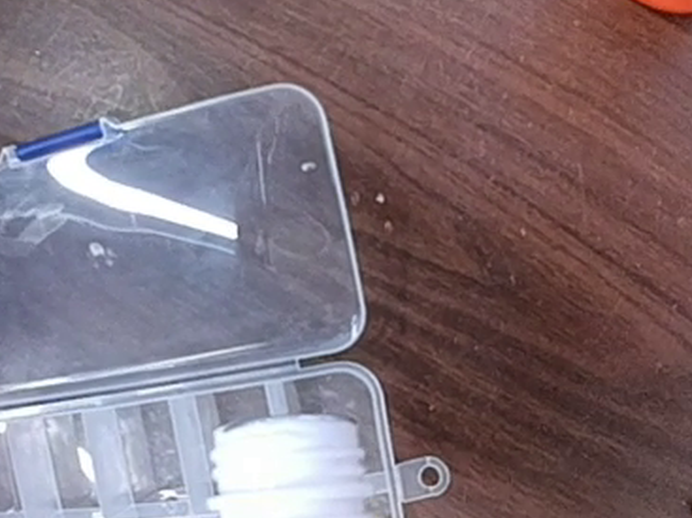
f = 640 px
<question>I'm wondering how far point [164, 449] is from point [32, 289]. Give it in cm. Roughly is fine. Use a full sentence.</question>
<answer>The Euclidean distance from point [32, 289] to point [164, 449] measures 6 cm.</answer>
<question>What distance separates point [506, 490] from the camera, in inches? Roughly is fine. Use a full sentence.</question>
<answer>Seen from the camera, point [506, 490] lies at a depth of 6 in.</answer>
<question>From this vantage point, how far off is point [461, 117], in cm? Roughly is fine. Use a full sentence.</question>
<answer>In camera coordinates, point [461, 117] has a depth of 17 cm.</answer>
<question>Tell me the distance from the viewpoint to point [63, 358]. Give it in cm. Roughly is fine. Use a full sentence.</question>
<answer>The z-distance from the camera to point [63, 358] is 17 cm.</answer>
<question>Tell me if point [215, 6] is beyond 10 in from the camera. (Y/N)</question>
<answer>N</answer>
